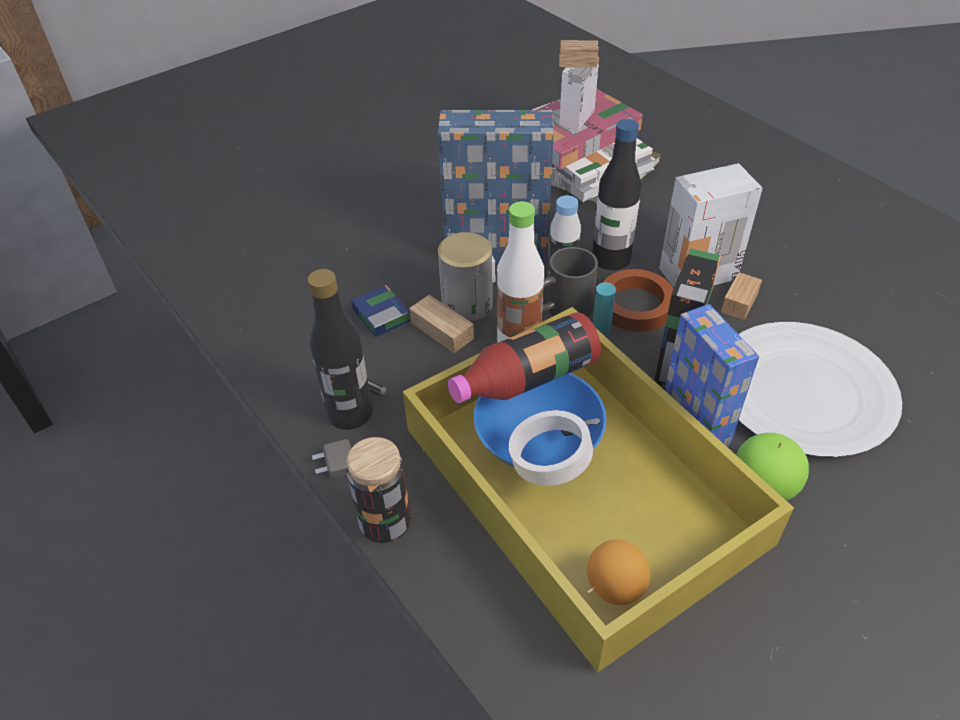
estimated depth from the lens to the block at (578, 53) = 130.6 centimetres
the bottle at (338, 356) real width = 5.8 centimetres
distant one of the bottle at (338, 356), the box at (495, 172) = The box
